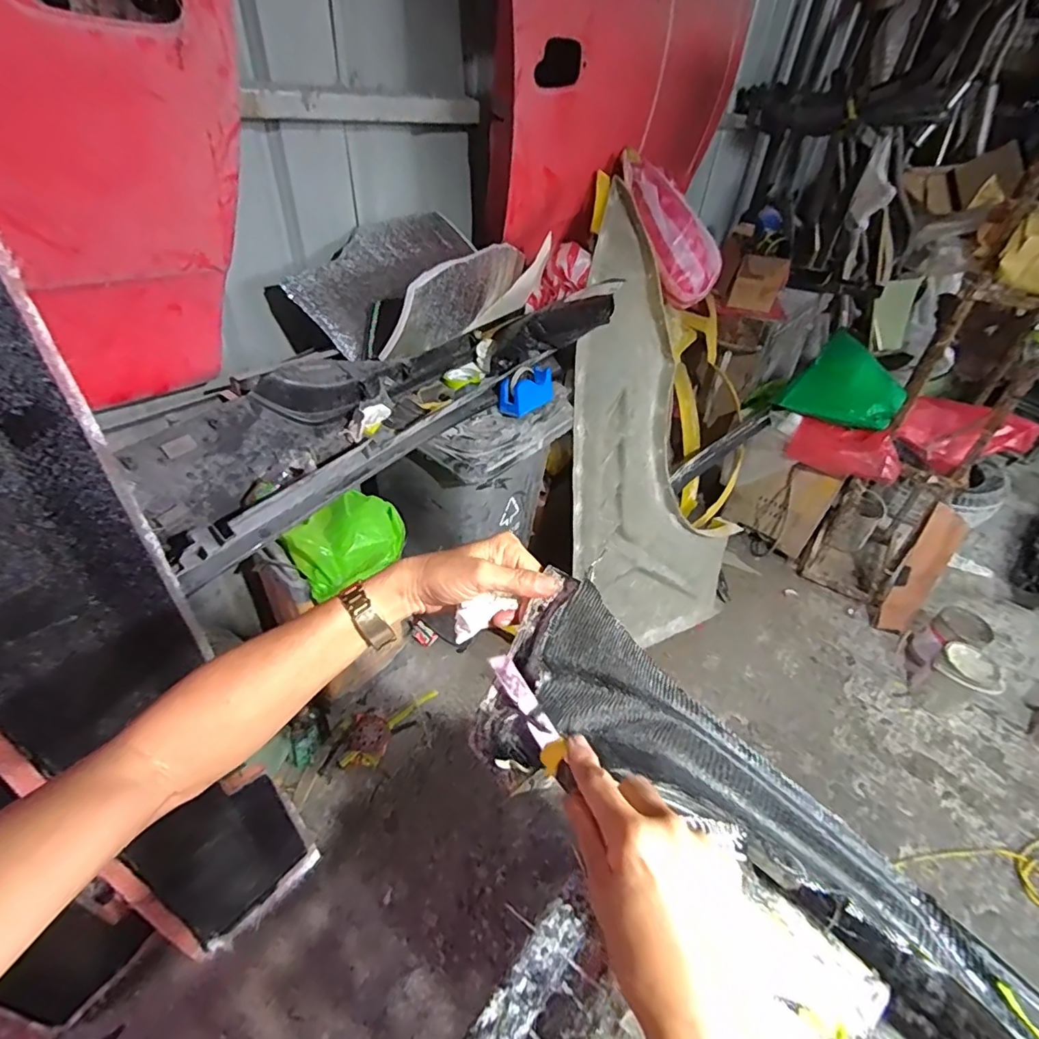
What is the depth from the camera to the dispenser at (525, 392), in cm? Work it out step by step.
Edges: (497, 392), (553, 392)
Actual size across the view ≈ 14.7 cm
Apparent size = 553 − 497 = 56 px
Focal length ≈ 530 px
Depth = focal length × actual size / apparent size = 530 × 14.7 / 56 = 139.1 cm
